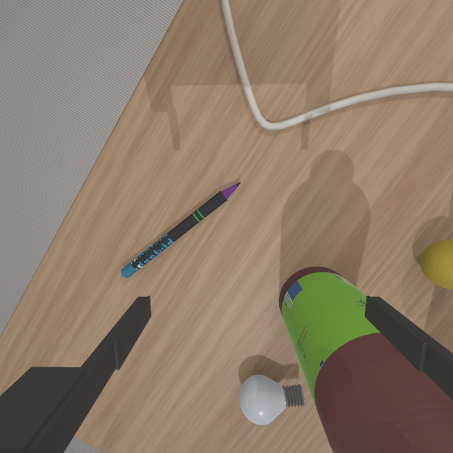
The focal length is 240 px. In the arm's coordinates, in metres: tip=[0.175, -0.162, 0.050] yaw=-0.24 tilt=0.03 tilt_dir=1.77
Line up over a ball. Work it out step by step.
Ball: at (438, 263)
Spot straight below the gripper: (245, 242)
Gap right in the picture ≈ 0.146 m
Gap up in the picture ≈ -0.009 m
Picture right, in the arm's axes = (cos(yaw), sin(yaw)) = (cos(-0.24), sin(-0.24)) = (0.971, -0.238)
Picture up, in the arm's axes = (-sin(yaw), cos(yaw)) = (0.238, 0.971)
Move = gap right * picture right + gap up * picture up = 0.146 * (0.971, -0.238) + (-0.009) * (0.238, 0.971) = (0.140, -0.043) m
New position = tip + move = (0.175, -0.162) + (0.140, -0.043) = (0.315, -0.205) m
Distance to move = sqrt(0.140^2 + (-0.043)^2) = 0.146 m
Lined up to begin with (within 0.02 m)? 0.146 >= 0.02, so no
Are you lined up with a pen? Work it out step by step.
Pen: at (178, 230)
Spot straight below the gripper: (245, 242)
Gap right in the picture ≈ -0.059 m
Gap up in the picture ≈ 0.012 m
Picture right, in the arm's axes = (cos(yaw), sin(yaw)) = (cos(-0.24), sin(-0.24)) = (0.971, -0.238)
Picture up, in the arm's axes = (-sin(yaw), cos(yaw)) = (0.238, 0.971)
Move = gap right * picture right + gap up * picture up = -0.059 * (0.971, -0.238) + 0.012 * (0.238, 0.971) = (-0.054, 0.026) m
New position = tip + move = (0.175, -0.162) + (-0.054, 0.026) = (0.121, -0.136) m
Distance to move = sqrt((-0.054)^2 + 0.026^2) = 0.060 m
Lined up (within 0.02 m)? 0.060 >= 0.02, so no
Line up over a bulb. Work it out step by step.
Bulb: at (268, 399)
Spot straight below the gripper: (245, 242)
Gap right in the picture ≈ 0.018 m
Gap up in the picture ≈ -0.129 m
Picture right, in the arm's axes = (cos(yaw), sin(yaw)) = (cos(-0.24), sin(-0.24)) = (0.971, -0.238)
Picture up, in the arm's axes = (-sin(yaw), cos(yaw)) = (0.238, 0.971)
Move = gap right * picture right + gap up * picture up = 0.018 * (0.971, -0.238) + (-0.129) * (0.238, 0.971) = (-0.013, -0.130) m
New position = tip + move = (0.175, -0.162) + (-0.013, -0.130) = (0.162, -0.292) m
Distance to move = sqrt((-0.013)^2 + (-0.130)^2) = 0.131 m
Lined up to begin with (within 0.02 m)? 0.131 >= 0.02, so no
